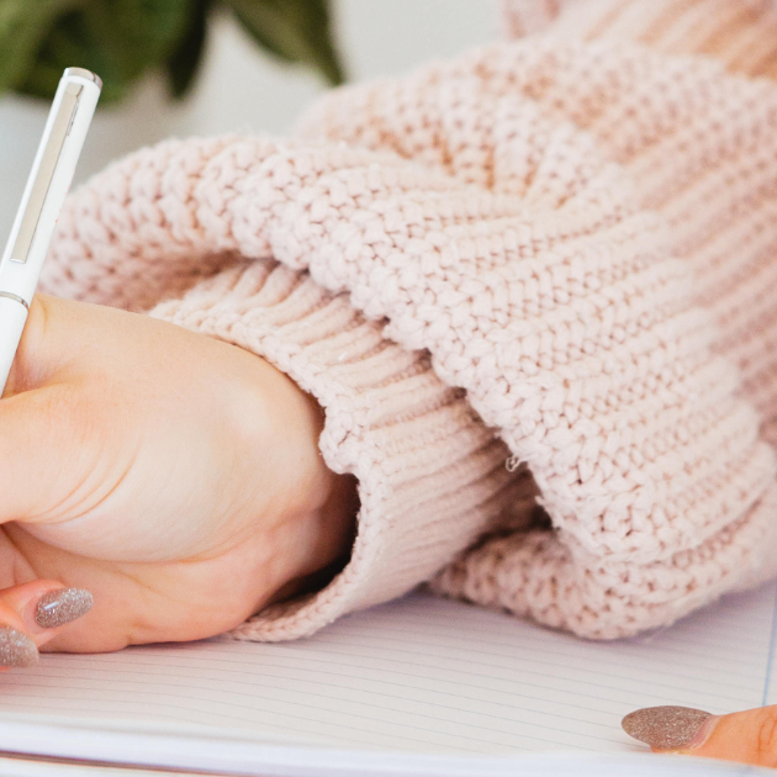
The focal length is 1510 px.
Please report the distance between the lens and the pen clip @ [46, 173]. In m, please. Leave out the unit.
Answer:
0.303
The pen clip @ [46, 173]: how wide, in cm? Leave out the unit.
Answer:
0.4
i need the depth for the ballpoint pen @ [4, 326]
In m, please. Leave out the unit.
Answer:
0.302
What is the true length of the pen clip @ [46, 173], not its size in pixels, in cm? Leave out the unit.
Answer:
3.8
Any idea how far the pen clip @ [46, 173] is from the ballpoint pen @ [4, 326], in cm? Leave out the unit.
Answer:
3.2
